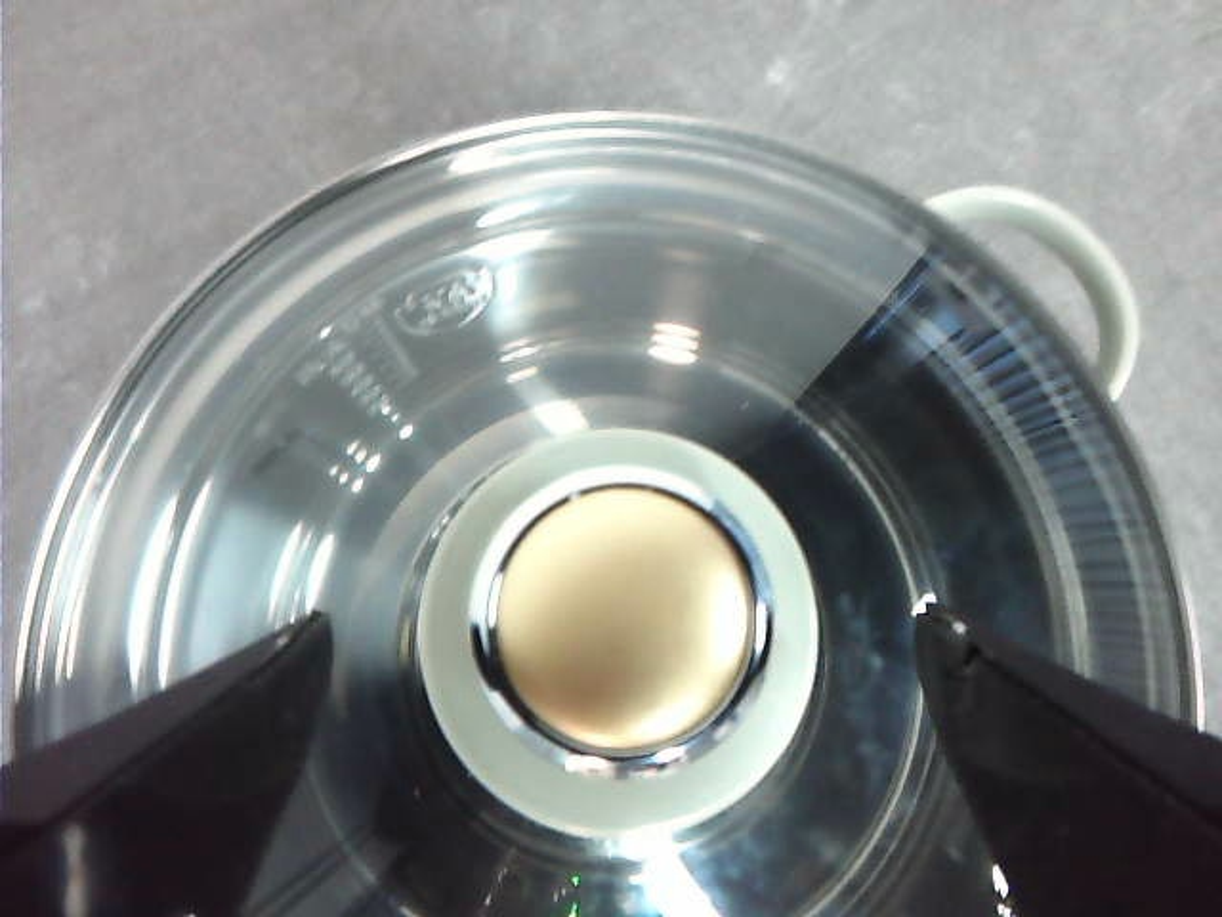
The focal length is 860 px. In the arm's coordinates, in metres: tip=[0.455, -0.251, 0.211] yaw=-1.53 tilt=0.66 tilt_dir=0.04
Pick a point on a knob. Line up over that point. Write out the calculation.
Knob: at (621, 616)
Where the gripper would land: (625, 639)
Error right in the image ~ 0.000 m
Error up in the image ~ 0.003 m
Image right, in the arm's axes = (cos(yaw), sin(yaw)) = (cos(-1.53), sin(-1.53)) = (0.041, -0.999)
Image up, in the arm's axes = (-sin(yaw), cos(yaw)) = (0.999, 0.041)
Move = error right * image right + error up * image up = 0.000 * (0.041, -0.999) + 0.003 * (0.999, 0.041) = (0.003, 0.000) m
New position = tip + move = (0.455, -0.251) + (0.003, 0.000) = (0.458, -0.251) m
Length of the move = sqrt(0.003**2 + 0.000**2) = 0.003 m
Lined up before the move (within 0.02 m)? 0.003 < 0.02, so yes
